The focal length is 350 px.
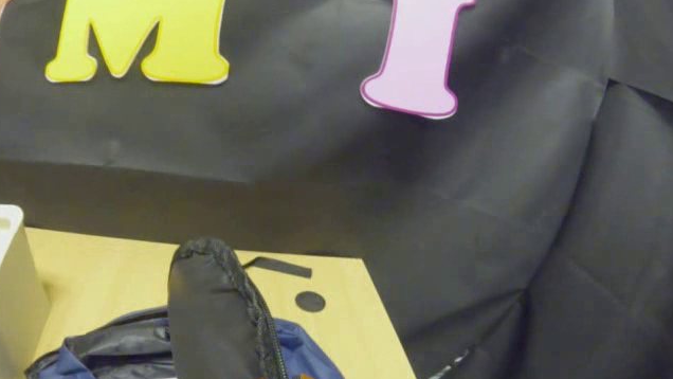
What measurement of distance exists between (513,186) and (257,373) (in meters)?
0.691

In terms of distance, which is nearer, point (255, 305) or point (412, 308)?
point (255, 305)

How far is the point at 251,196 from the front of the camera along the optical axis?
0.628 metres

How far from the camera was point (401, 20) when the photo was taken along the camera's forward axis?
1.705ft

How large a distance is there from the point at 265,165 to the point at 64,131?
1.324ft

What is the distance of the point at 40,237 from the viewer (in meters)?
0.565

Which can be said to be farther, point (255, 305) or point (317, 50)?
point (317, 50)

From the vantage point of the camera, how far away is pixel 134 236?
2.098 feet

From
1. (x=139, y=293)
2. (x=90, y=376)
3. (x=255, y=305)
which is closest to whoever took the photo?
(x=255, y=305)

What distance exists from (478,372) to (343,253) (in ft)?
1.907

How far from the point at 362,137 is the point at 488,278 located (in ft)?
1.600

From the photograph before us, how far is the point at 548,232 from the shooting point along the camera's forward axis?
0.722 meters

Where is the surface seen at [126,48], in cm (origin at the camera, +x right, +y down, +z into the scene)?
(-33.9, -30.3, 48.3)

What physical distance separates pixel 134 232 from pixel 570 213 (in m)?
0.981

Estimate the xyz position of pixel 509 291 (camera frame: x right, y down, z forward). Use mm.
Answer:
(450, 263, 776)

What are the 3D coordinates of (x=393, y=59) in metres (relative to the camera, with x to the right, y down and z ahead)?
(0.100, -0.249, 0.547)

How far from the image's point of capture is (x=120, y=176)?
56.5cm

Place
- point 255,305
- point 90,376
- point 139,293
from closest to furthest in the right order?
1. point 255,305
2. point 90,376
3. point 139,293

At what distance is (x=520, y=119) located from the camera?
621mm

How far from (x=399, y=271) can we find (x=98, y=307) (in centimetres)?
61.2

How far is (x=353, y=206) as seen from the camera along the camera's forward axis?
668 mm

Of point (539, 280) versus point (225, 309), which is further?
point (539, 280)

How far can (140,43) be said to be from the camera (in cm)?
48.4
